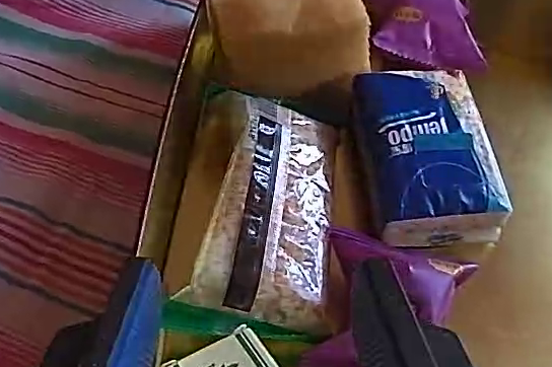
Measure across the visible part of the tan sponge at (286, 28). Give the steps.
Actual span ≈ 6.5 cm
Endpoints: (212, 28), (368, 28)
Span in the image = 368 - 212 = 156 px
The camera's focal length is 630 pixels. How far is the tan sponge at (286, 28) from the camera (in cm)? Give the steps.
Distance = focal length · actual span / span in the image = 630 · 6.5 / 156 = 26.2 cm
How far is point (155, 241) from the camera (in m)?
0.191
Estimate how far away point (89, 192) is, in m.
0.249
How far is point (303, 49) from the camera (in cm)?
25.2
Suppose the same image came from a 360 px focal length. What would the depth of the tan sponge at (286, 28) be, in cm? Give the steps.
Distance = focal length · actual span / span in the image = 360 · 6.5 / 156 = 15.0 cm
